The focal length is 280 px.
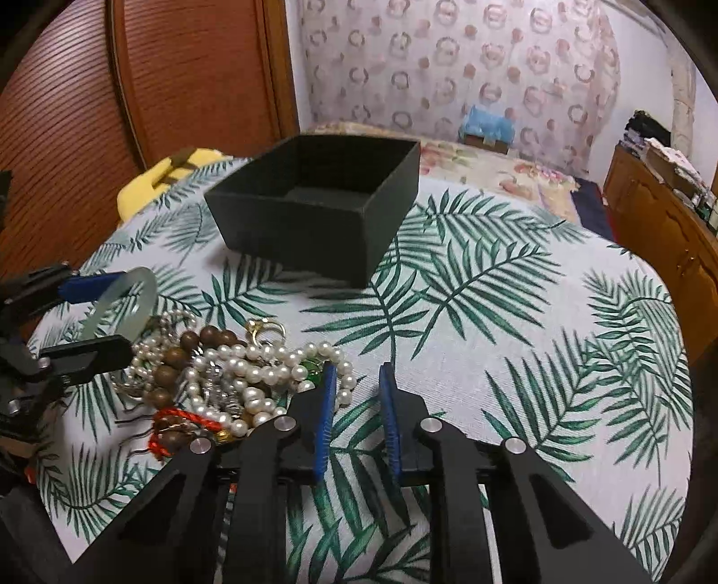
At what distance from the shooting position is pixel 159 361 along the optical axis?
5.65 inches

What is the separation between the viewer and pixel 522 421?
0.372 ft

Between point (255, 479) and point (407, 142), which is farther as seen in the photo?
point (407, 142)

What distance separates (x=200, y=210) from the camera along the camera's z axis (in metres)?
0.271

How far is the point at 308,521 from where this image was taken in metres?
0.093

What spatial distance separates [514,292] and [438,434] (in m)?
0.133

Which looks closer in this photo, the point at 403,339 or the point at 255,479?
the point at 255,479

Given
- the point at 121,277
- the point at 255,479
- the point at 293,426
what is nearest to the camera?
the point at 255,479

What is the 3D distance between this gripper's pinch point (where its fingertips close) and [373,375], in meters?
0.012

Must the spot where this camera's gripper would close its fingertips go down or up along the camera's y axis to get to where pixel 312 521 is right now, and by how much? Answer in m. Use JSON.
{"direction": "down", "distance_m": 0.060}

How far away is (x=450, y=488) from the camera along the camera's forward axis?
52mm

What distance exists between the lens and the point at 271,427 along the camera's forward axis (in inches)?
2.93

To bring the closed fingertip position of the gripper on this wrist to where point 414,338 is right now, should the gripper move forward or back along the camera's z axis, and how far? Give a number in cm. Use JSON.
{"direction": "forward", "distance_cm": 2.1}

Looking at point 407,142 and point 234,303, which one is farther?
point 407,142

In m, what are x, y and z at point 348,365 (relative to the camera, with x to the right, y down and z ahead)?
(-0.005, 0.031, 0.139)

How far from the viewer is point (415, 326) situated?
0.509 ft

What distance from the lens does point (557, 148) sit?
130.9 centimetres

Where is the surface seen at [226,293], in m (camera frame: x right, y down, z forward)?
(-0.094, -0.007, 0.183)

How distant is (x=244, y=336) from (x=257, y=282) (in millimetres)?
45

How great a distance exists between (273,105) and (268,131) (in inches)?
5.85

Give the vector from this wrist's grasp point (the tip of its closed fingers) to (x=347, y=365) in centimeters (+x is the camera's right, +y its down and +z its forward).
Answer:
(-0.6, -0.5, 1.0)

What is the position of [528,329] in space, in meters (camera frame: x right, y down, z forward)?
(0.105, 0.016, 0.147)

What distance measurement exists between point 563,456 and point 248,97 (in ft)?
4.576

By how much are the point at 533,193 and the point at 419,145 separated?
915 millimetres

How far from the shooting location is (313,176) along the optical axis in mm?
260

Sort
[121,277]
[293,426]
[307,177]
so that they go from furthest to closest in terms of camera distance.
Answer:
[307,177] → [121,277] → [293,426]

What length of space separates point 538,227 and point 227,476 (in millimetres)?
278
